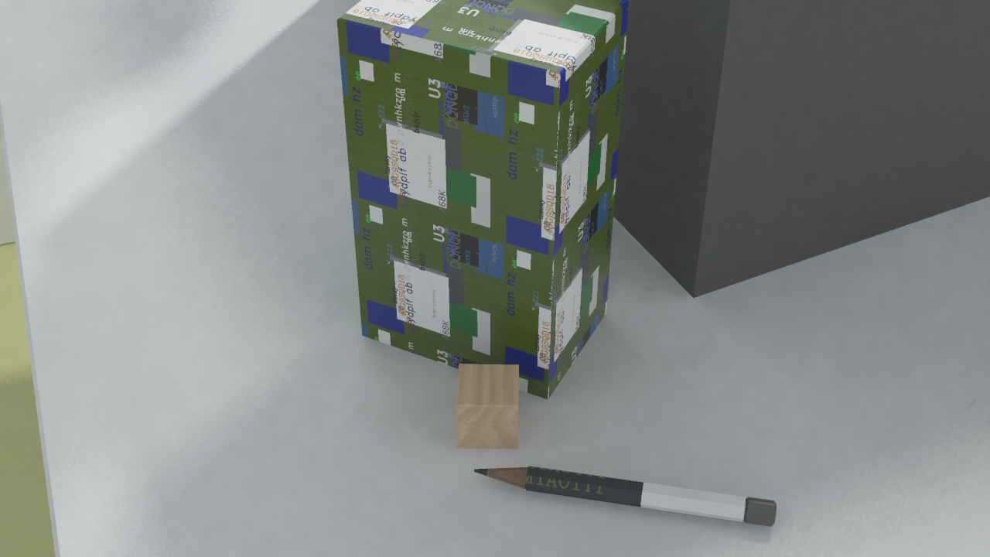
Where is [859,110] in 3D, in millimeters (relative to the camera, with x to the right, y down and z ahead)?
(164, -76, 595)

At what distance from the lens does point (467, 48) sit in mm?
477

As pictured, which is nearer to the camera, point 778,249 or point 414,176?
point 414,176

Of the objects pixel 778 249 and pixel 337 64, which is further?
pixel 337 64

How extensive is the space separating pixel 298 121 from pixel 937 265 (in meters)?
0.348

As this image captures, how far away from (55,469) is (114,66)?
0.328 meters

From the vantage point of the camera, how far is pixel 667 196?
0.611 m

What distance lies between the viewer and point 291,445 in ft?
1.779

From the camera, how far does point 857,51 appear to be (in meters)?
0.572

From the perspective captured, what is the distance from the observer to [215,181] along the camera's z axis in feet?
2.265

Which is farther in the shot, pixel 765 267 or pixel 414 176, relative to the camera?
pixel 765 267

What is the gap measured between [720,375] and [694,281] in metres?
0.055

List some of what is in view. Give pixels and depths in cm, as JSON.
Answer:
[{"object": "cube", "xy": [487, 406], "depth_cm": 52.5}, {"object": "box", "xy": [484, 175], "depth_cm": 50.6}]

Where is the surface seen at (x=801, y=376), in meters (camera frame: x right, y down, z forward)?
(0.134, 0.043, 0.575)

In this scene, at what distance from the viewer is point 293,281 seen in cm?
62.5

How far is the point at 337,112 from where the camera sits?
2.441 ft

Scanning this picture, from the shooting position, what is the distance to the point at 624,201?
25.65 inches

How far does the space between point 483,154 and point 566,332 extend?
9.7 cm
